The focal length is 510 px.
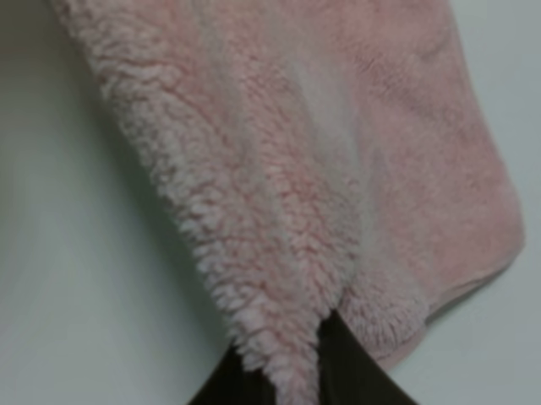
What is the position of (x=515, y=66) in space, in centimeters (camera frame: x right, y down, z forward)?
(14.9, -8.4, 32.0)

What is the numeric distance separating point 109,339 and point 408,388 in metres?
0.167

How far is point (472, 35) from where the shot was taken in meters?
0.315

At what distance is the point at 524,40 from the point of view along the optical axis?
1.057 ft

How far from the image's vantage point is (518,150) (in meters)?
0.317

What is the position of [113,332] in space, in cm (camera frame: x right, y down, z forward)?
(-7.7, 6.3, 25.1)

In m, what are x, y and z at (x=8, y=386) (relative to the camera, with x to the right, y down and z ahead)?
(-0.123, 0.085, 0.240)

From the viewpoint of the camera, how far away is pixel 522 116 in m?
0.319

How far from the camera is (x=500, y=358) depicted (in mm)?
308

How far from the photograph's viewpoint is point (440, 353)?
11.80 inches

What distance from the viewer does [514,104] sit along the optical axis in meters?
0.318

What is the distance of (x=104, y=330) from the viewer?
25.1cm

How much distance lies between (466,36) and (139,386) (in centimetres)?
26.9

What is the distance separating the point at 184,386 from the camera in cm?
25.6
